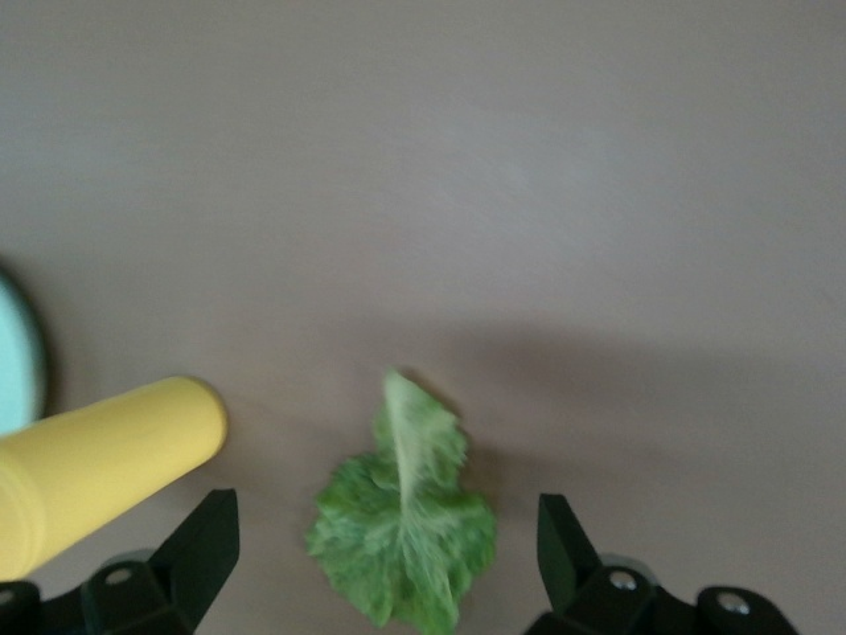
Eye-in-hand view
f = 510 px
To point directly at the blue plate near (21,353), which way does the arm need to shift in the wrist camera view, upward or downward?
up

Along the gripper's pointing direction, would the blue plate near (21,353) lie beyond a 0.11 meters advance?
yes

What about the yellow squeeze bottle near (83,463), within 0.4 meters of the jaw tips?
yes

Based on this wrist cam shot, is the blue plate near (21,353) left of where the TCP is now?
yes

